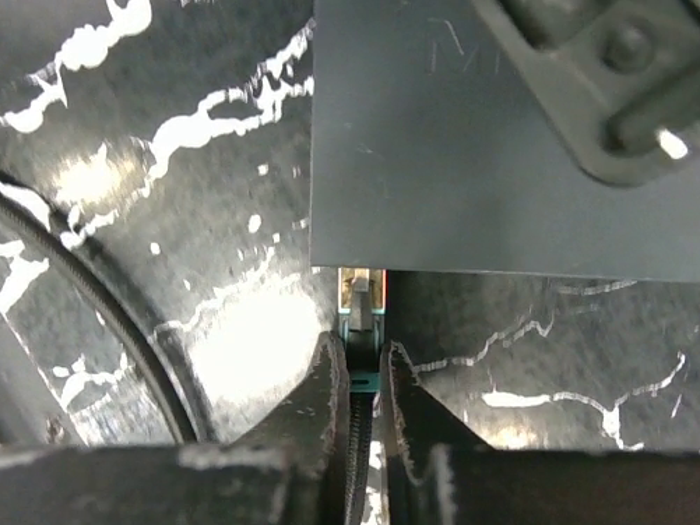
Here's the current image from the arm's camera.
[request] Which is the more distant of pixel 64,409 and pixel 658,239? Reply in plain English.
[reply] Pixel 64,409 lies farther out.
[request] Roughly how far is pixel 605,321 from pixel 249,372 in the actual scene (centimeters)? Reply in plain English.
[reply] I get 10.5 cm.
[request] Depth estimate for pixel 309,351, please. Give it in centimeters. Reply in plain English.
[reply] 16.1 cm or so.
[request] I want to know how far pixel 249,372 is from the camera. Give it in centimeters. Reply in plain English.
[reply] 16.3 cm from the camera.
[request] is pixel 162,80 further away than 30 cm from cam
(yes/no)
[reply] No
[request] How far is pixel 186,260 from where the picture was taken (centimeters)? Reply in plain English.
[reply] 15.9 cm.
